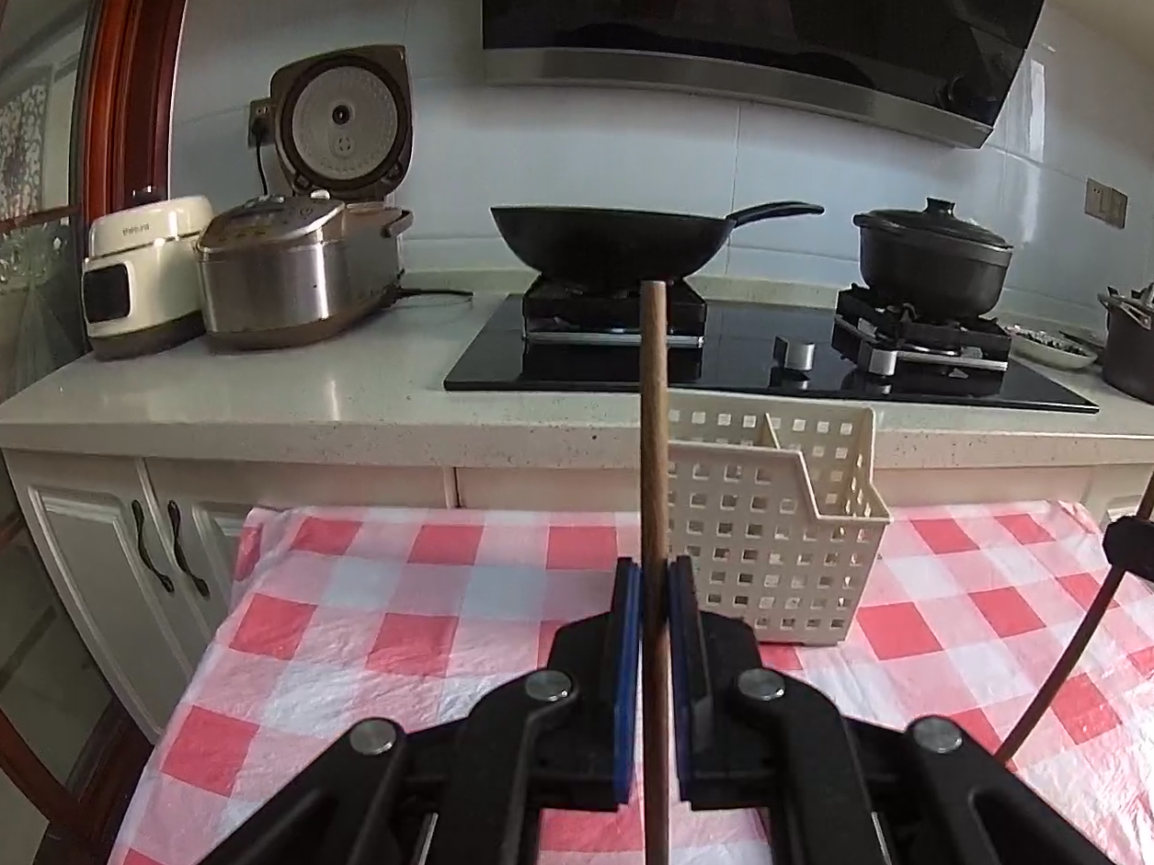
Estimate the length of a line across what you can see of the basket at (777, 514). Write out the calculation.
Real size ≈ 16.1 cm
Edges: (776, 641), (781, 399)
Size in the image = √((781 - 776)² + (641 - 399)²) = 242 px
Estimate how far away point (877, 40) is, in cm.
70.3
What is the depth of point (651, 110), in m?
0.868
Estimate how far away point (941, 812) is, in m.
0.053
